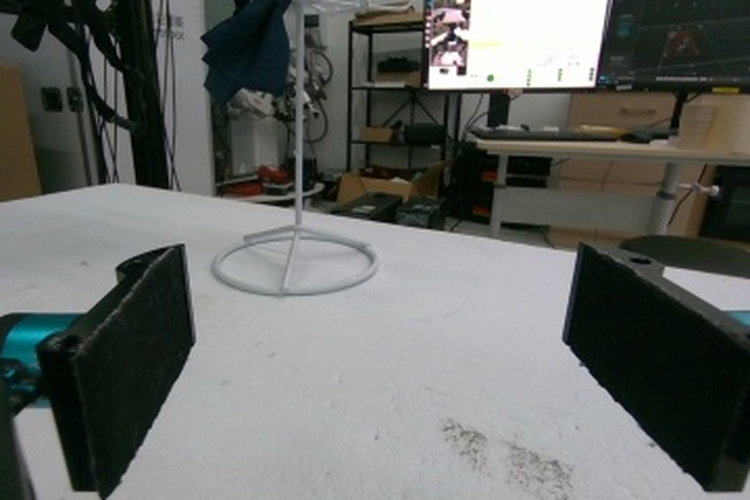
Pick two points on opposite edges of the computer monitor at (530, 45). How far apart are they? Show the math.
Actual size: about 58.7 cm
Edge pixels: (423, 45), (601, 45)
Size in the image = 601 - 423 = 178 px
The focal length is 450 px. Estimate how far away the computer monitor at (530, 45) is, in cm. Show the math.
Distance from the camera = focal length * actual size / size in the image = 450 * 58.7 / 178 = 148.4 cm
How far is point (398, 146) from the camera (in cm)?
322.7
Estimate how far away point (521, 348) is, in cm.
25.5
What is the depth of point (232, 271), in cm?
36.5
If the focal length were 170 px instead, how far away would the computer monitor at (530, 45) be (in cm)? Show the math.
Distance from the camera = focal length * actual size / size in the image = 170 * 58.7 / 178 = 56.1 cm
